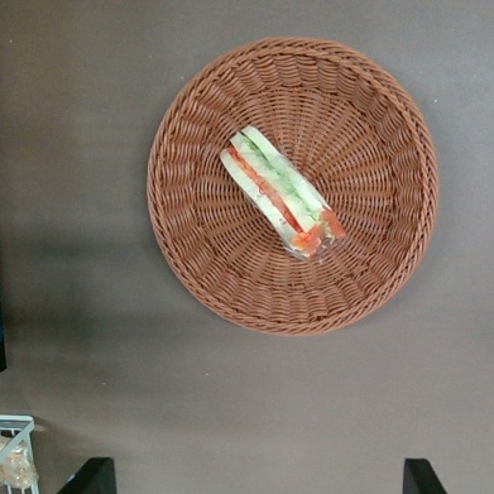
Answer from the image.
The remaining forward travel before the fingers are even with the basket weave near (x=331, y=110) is 37.9 cm.
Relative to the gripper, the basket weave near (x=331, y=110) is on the right.
